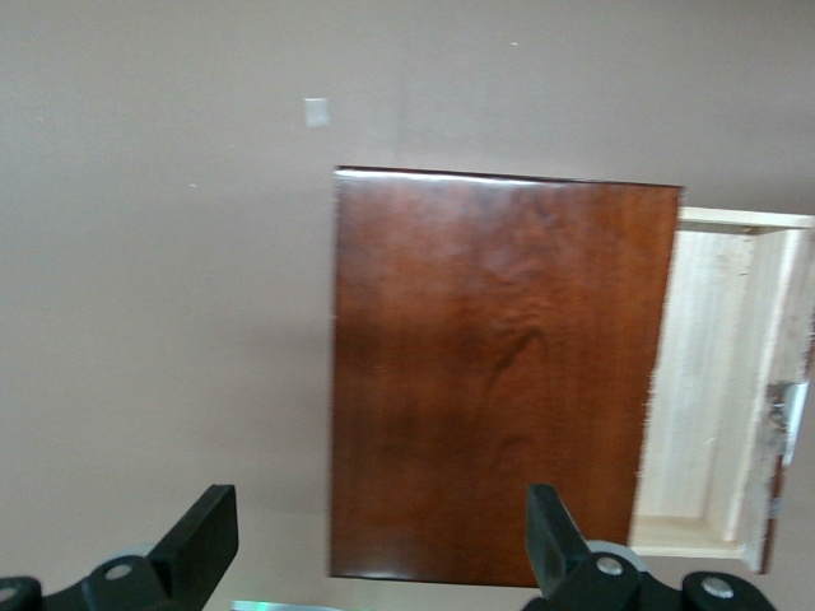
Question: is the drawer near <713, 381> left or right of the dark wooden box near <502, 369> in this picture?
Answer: right

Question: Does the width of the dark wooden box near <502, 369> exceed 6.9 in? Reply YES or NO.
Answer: YES

